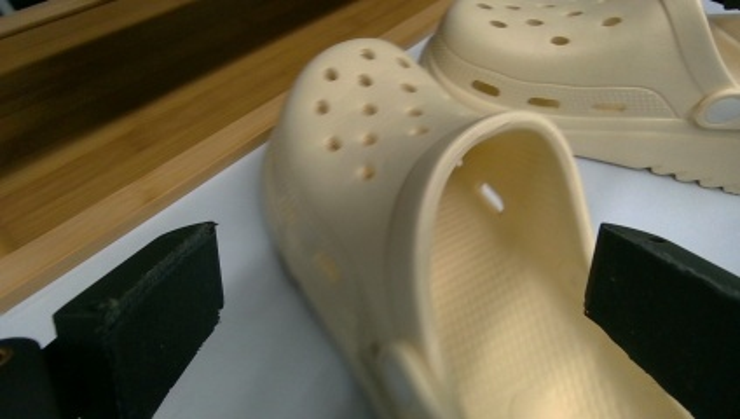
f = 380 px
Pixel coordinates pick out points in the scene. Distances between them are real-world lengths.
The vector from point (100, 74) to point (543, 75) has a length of 11.7 in.
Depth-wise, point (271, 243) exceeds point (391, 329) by 3.4 in.
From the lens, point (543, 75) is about 9.1 in away.
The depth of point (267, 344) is 7.0 in.
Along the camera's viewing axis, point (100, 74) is 10.4 in out.
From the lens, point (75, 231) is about 7.5 in away.
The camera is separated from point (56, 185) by 8.2 in.
